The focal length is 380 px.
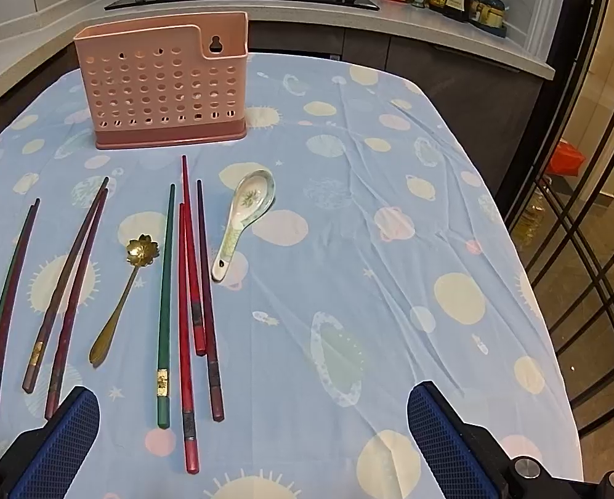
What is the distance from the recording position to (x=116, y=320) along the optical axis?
25.2 centimetres

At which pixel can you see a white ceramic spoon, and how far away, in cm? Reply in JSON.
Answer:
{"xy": [244, 221], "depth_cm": 33.8}

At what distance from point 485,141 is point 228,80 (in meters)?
0.99

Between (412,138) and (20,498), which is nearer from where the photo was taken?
(20,498)

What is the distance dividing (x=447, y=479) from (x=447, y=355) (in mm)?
202

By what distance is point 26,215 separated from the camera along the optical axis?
0.31m

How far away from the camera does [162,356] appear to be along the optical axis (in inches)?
9.31

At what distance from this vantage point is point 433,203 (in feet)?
1.31

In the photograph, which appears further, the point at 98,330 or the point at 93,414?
the point at 98,330

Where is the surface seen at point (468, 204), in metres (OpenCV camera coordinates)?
(0.185, -0.054, 0.408)

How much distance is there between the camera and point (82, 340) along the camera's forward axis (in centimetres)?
23.6

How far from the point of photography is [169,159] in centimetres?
39.4

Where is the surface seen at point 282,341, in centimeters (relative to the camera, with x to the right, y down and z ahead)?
(-1.7, 6.4, 26.2)

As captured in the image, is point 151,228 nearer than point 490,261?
Yes

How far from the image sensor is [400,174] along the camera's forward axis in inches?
16.83

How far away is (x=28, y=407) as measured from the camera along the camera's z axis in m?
0.19

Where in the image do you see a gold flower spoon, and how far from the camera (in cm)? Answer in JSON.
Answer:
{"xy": [121, 298], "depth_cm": 26.7}

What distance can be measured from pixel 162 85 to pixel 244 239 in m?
0.20

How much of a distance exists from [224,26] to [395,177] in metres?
0.26

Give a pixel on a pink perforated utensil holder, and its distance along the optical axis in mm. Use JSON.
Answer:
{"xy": [164, 82], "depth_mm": 360}
